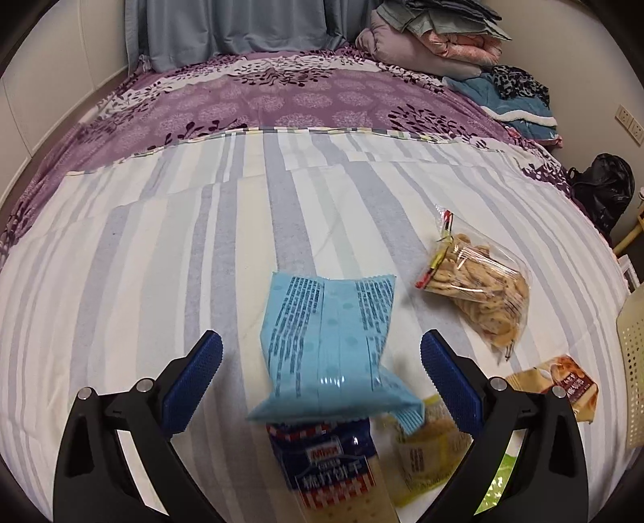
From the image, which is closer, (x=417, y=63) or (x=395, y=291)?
(x=395, y=291)

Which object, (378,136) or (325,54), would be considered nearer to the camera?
(378,136)

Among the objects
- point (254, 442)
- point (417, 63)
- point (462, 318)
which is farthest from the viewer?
point (417, 63)

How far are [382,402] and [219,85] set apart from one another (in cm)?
81.5

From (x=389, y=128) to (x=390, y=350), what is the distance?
18.79 inches

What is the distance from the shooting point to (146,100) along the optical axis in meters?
0.517

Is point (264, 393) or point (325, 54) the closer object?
point (264, 393)

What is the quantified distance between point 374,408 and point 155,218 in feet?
0.788

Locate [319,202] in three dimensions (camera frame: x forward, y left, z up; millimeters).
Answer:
(219, 0, 56)

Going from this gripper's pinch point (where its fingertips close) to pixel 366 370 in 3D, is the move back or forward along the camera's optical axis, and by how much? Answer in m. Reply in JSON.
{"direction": "back", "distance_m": 0.044}

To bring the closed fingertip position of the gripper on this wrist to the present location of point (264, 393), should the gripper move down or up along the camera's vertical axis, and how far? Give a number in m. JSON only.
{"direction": "down", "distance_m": 0.038}

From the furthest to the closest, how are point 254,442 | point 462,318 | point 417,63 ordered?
point 417,63
point 462,318
point 254,442

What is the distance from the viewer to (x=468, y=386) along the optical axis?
6.5 centimetres

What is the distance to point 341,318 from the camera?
0.376 ft

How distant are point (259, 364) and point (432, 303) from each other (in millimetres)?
122

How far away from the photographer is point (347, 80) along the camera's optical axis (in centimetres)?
61.8

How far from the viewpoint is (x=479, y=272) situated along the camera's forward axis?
0.452 feet

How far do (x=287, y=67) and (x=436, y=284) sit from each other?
34.73 inches

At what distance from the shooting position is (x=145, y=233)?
191mm

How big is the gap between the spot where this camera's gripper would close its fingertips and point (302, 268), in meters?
0.056

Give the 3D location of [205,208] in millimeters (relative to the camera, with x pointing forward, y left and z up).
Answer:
(212, 108, 52)

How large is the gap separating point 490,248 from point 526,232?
0.153m

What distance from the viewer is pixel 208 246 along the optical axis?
0.607 ft

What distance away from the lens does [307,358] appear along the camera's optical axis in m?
0.095

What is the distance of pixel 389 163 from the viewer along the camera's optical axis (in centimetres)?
27.7

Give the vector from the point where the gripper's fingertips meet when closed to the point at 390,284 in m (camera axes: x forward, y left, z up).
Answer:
(0.017, -0.044, 0.022)

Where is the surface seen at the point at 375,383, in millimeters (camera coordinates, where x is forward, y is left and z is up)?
(84, -21, -45)
